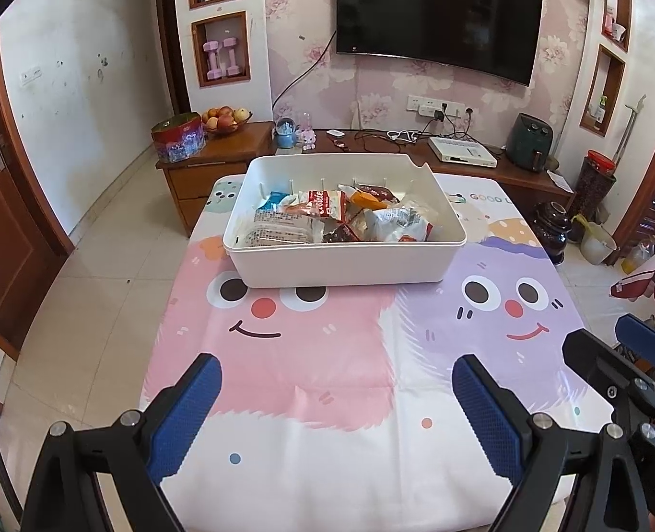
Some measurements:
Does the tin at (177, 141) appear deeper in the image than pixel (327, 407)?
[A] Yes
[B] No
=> A
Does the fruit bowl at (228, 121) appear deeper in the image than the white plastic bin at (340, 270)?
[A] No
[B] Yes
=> B
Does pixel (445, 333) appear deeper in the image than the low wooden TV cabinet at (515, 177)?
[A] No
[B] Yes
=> A
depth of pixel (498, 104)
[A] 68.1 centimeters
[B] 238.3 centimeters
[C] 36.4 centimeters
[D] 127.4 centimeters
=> D
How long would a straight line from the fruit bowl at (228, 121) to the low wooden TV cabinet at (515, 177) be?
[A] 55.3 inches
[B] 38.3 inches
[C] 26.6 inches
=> A
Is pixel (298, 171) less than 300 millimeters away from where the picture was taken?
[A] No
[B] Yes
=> A
